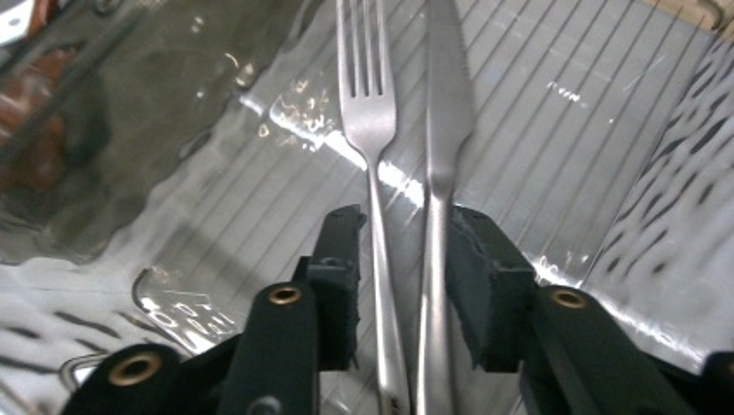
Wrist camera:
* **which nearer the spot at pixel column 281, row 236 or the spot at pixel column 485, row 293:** The spot at pixel column 485, row 293.
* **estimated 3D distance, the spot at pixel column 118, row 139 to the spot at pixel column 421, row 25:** 13.6 centimetres.
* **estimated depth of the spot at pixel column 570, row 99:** 16.4 centimetres.
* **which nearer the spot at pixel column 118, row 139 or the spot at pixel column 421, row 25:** The spot at pixel column 118, row 139.
